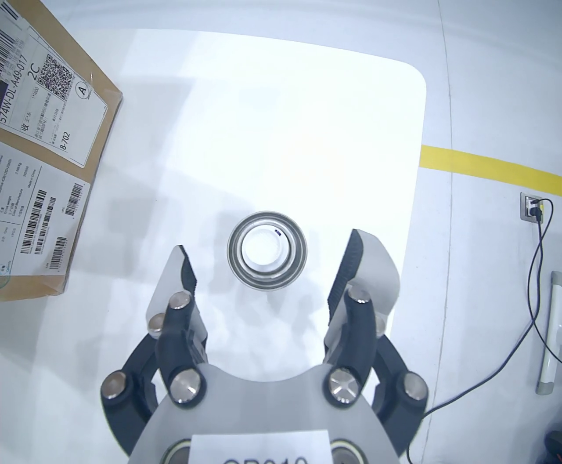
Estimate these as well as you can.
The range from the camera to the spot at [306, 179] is 221 mm.
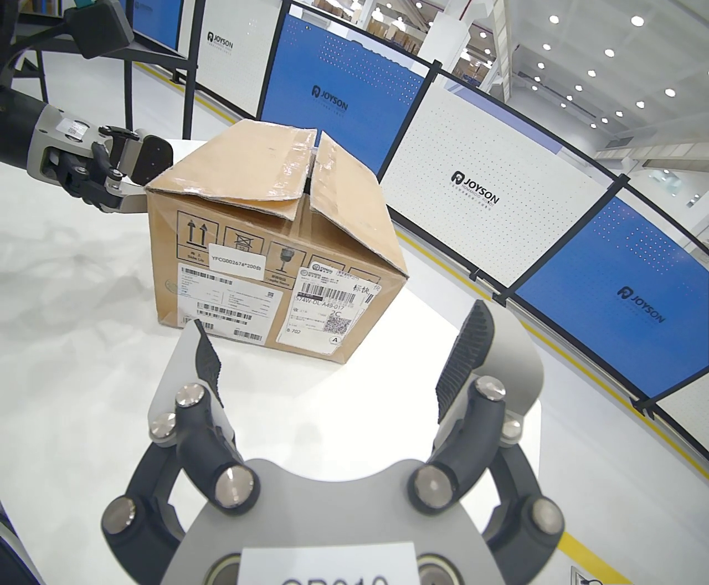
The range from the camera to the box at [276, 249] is 244 mm.
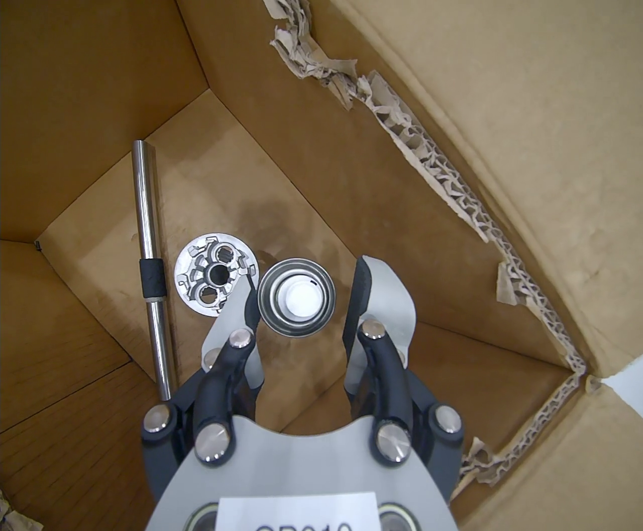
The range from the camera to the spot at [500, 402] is 110 mm.
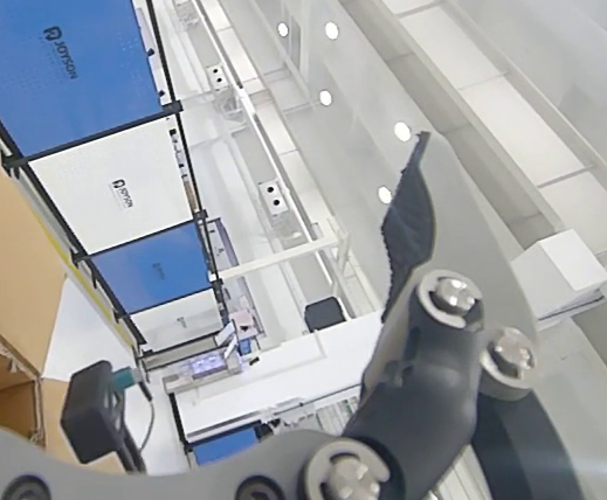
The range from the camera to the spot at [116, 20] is 2549 mm.
